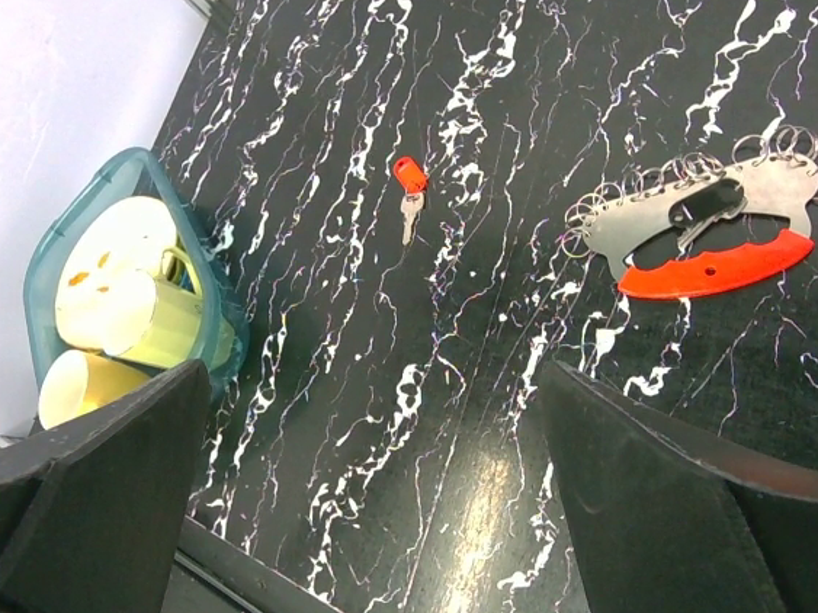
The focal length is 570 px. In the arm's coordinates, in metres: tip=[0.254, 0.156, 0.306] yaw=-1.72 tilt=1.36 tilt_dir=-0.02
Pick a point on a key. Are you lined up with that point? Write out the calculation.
Key: at (413, 204)
Spot straight below the gripper: (608, 490)
Error right in the picture ≈ -0.127 m
Error up in the picture ≈ 0.267 m
Picture right, in the arm's axes = (cos(yaw), sin(yaw)) = (cos(-1.72), sin(-1.72)) = (-0.149, -0.989)
Picture up, in the arm's axes = (-sin(yaw), cos(yaw)) = (0.989, -0.149)
Move = error right × picture right + error up × picture up = -0.127 × (-0.149, -0.989) + 0.267 × (0.989, -0.149) = (0.283, 0.086) m
New position = tip + move = (0.254, 0.156) + (0.283, 0.086) = (0.537, 0.242) m
Distance to move = √(0.283² + 0.086²) = 0.296 m
Lined up (within 0.02 m)? 0.296 ≥ 0.02, so no
